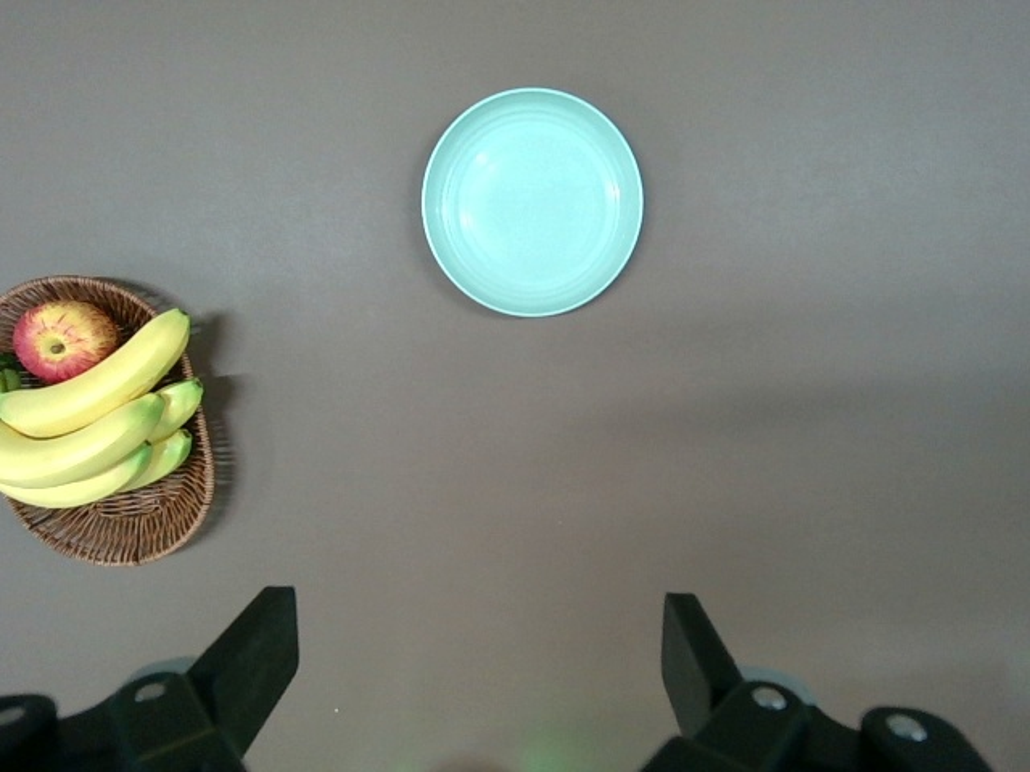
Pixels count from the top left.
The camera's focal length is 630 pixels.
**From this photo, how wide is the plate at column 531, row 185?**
19.9 cm

